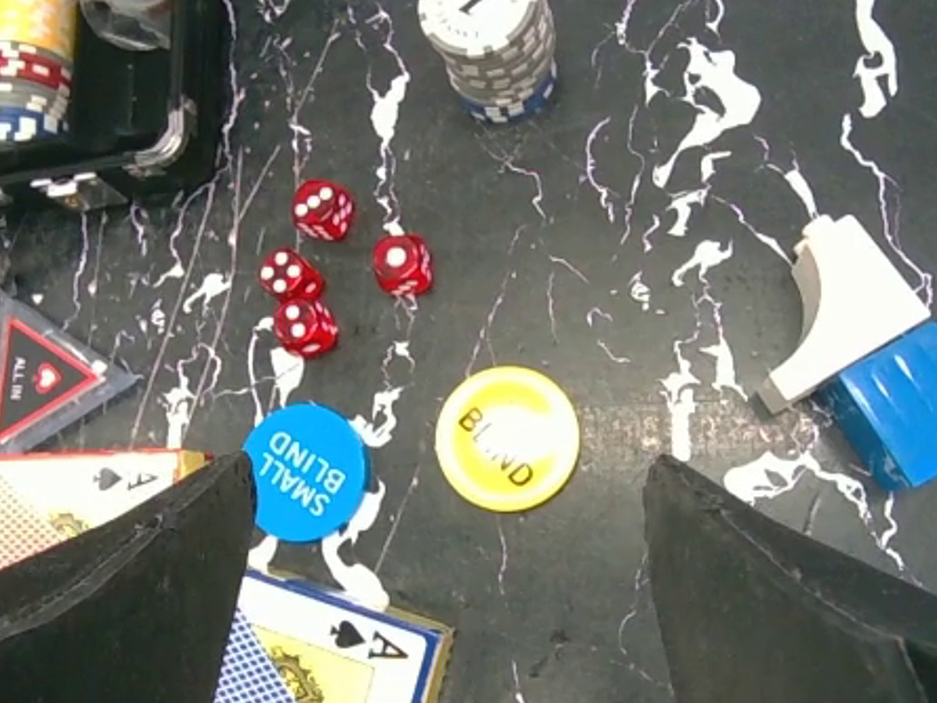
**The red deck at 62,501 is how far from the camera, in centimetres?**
30.4 cm

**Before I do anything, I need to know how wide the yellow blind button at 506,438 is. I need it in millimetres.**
51 mm

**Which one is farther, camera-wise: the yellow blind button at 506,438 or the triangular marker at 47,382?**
the triangular marker

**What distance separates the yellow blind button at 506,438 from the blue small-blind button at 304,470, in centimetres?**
7.5 cm

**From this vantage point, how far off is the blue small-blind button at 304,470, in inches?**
11.9 in

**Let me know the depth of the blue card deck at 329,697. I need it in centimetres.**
26.8 cm

